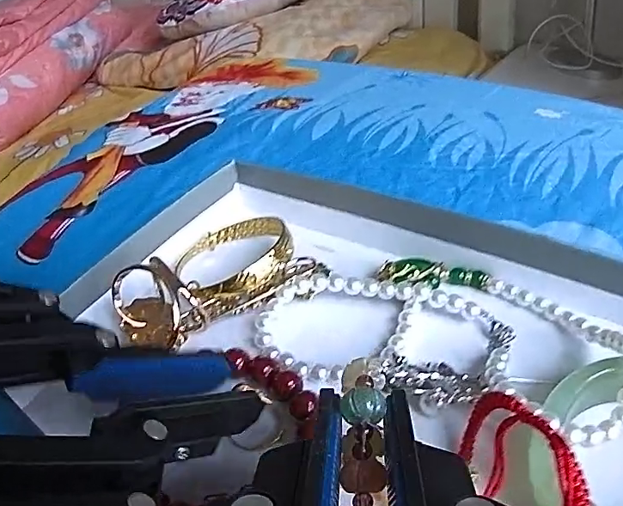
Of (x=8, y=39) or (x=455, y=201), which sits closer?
(x=455, y=201)

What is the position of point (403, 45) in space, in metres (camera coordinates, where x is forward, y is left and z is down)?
(0.969, -0.172, -0.405)

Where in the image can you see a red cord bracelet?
[527,448]

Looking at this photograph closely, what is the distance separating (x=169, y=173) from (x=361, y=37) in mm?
727

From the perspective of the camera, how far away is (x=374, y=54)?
3.124ft

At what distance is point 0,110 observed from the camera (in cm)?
87.7

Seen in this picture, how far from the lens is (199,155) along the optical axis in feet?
1.19

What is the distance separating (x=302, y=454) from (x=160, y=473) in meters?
0.05

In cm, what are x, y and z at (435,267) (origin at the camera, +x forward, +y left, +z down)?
(22.6, -5.3, 0.6)

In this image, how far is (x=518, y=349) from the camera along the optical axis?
195 mm

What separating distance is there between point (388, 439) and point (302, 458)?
1.7 cm

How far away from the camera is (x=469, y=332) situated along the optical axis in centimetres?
20.7

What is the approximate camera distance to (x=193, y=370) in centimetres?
17.6

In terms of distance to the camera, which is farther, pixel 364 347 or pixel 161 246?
pixel 161 246

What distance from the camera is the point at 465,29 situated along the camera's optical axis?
1.04m

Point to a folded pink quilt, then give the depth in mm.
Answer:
[38, 53], 957 mm

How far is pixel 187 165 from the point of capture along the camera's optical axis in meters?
0.35

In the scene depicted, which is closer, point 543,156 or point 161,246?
point 161,246

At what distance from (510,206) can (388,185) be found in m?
0.07
